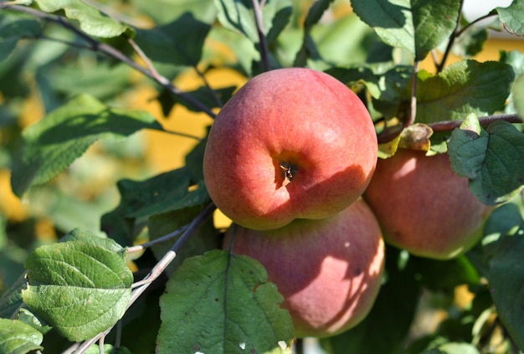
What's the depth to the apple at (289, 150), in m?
roughly 0.422 m

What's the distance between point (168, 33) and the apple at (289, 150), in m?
roughly 0.193 m

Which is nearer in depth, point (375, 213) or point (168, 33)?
point (375, 213)

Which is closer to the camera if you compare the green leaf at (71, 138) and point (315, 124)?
point (315, 124)

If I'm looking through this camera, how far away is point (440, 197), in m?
roughly 0.486 m

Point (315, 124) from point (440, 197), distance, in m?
roughly 0.097 m

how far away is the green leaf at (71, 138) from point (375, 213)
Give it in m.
roughly 0.163 m

